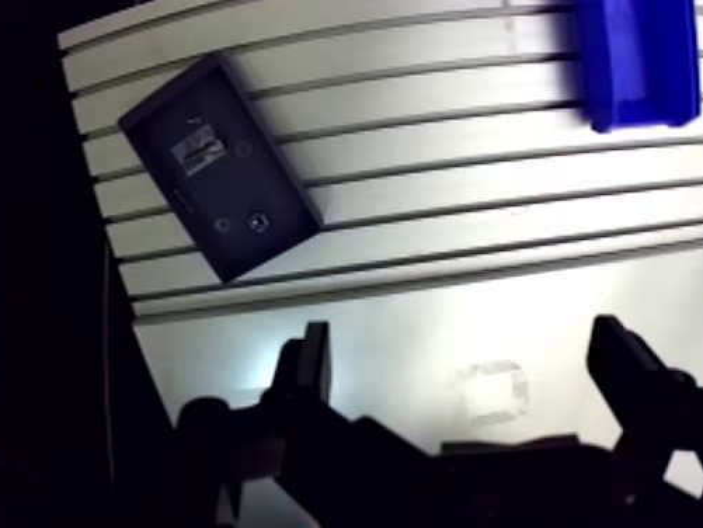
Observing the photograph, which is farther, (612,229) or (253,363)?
(253,363)

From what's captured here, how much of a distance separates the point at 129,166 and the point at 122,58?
120mm

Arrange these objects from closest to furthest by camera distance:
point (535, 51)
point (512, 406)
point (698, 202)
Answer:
1. point (535, 51)
2. point (698, 202)
3. point (512, 406)

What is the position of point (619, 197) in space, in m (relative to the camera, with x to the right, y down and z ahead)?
(0.294, -0.074, 0.538)

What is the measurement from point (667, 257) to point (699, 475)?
0.420 meters

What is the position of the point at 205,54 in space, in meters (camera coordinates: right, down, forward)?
(-0.148, -0.212, 0.502)

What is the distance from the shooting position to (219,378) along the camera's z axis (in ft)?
2.082

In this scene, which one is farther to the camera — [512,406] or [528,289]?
[512,406]

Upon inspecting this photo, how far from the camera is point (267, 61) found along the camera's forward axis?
19.74 inches

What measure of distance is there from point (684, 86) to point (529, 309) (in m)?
0.298

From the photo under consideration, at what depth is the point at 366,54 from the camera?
1.625 ft

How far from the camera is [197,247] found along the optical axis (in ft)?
1.936

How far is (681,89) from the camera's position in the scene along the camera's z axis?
0.440m

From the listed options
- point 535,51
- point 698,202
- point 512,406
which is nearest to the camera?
point 535,51

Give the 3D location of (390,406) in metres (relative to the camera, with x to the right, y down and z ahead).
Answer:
(0.047, 0.173, 0.640)

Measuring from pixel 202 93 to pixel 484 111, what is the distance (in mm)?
285

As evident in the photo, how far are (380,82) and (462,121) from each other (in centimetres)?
9.0

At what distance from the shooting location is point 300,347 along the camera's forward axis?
0.151 metres

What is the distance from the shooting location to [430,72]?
19.80 inches

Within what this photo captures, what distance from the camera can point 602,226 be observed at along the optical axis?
1.808 feet

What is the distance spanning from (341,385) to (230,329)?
14.7 cm

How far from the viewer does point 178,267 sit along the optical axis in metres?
0.593

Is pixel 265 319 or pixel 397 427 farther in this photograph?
pixel 397 427
